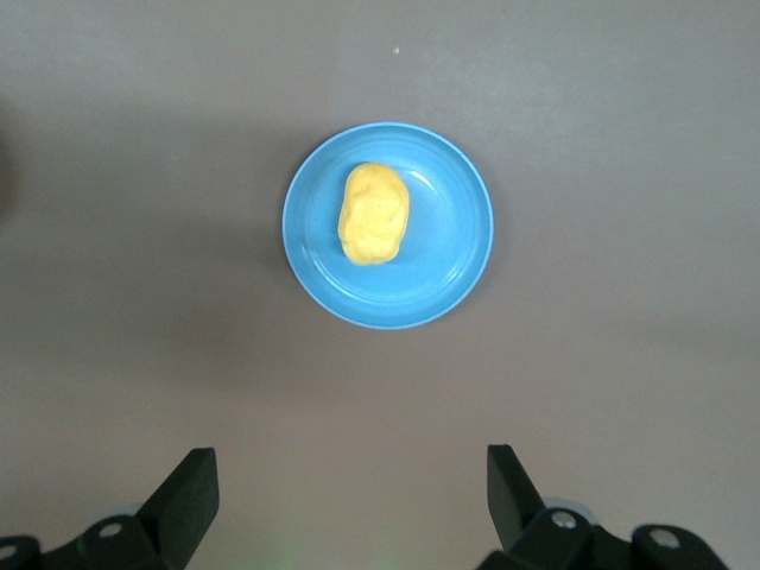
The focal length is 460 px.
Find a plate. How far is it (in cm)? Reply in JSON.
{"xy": [450, 249], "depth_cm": 45.3}
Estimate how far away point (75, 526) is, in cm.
60.9
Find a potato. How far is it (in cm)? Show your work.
Position in the image: (374, 214)
Endpoints: (365, 264), (383, 165)
Size in pixels = sqrt((383 - 365)^2 + (264 - 165)^2) = 101 px
True size: about 9.1 cm
Depth = focal length * true size / size in pixels = 460 * 9.1 / 101 = 41.4 cm
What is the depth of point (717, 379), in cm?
48.8
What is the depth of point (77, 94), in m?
0.43
